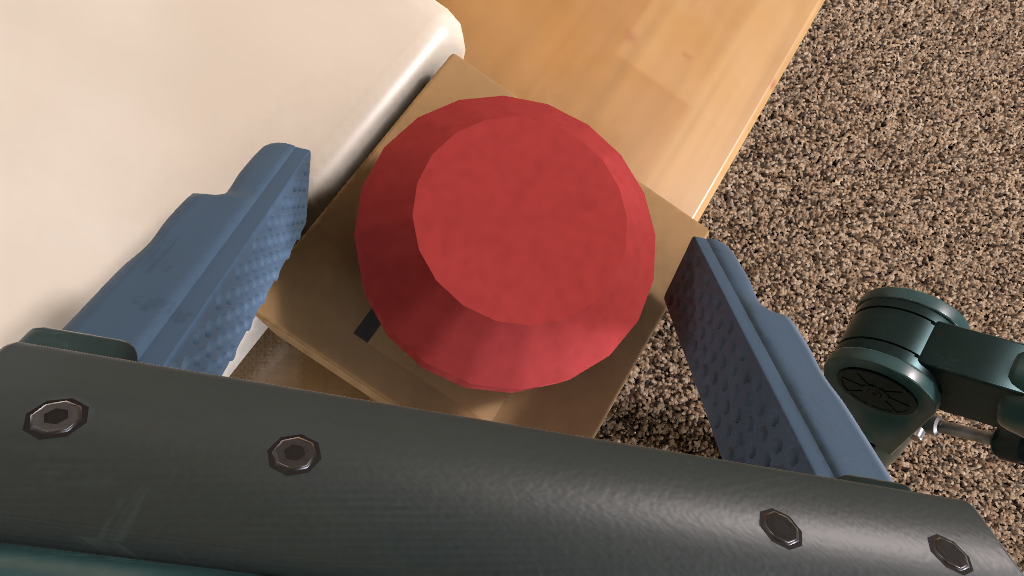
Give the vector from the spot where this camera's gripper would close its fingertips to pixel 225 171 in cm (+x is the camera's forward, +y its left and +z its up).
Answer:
(0.8, 7.2, 1.6)

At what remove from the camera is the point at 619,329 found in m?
0.137

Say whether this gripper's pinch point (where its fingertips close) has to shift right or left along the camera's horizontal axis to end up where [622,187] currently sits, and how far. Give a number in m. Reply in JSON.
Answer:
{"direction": "right", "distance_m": 0.027}

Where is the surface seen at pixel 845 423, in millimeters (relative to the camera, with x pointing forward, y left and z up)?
(104, -56, -23)

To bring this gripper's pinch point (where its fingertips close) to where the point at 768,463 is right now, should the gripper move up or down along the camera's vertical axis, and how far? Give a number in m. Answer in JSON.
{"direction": "down", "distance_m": 0.044}

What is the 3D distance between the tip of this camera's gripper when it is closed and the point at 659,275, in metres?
0.049

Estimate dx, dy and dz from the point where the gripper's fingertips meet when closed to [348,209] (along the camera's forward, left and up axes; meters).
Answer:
(0.006, 0.039, 0.006)

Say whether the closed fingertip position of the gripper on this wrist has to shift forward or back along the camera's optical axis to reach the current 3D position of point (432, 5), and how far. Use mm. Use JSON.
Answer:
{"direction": "forward", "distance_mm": 32}

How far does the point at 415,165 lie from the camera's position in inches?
5.09

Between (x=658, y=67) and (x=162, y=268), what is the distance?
20.8 centimetres

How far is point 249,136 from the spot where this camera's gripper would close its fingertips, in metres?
0.073

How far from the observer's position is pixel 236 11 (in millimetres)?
170

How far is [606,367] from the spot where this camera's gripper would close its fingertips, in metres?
0.046

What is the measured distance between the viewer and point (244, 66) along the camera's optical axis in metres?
0.167

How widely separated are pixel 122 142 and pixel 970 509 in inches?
7.33

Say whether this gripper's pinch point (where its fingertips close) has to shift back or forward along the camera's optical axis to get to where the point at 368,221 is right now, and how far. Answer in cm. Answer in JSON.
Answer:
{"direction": "back", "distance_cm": 2.1}

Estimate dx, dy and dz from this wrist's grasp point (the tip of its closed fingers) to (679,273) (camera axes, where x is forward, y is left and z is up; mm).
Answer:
(3, -45, -11)

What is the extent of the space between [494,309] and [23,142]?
12.7 centimetres

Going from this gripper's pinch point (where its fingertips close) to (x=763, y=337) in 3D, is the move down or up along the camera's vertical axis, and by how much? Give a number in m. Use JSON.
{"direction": "down", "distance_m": 0.024}

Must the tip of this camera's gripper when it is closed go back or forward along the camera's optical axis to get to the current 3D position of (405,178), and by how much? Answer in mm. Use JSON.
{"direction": "back", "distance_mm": 23}
